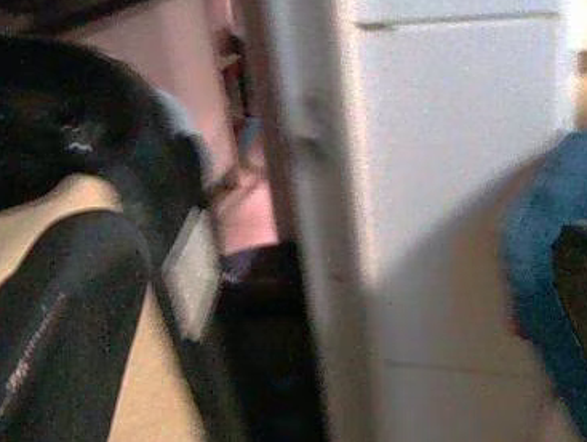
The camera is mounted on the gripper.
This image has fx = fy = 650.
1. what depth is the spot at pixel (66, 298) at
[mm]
73mm or so.
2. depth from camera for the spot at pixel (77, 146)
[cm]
29.8cm or so.
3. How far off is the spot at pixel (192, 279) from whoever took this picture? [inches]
13.3in or so.
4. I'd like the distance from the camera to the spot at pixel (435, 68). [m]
I'd estimate 0.386m.
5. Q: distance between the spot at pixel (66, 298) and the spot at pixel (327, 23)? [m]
My estimate is 0.333m.
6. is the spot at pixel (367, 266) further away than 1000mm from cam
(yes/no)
no
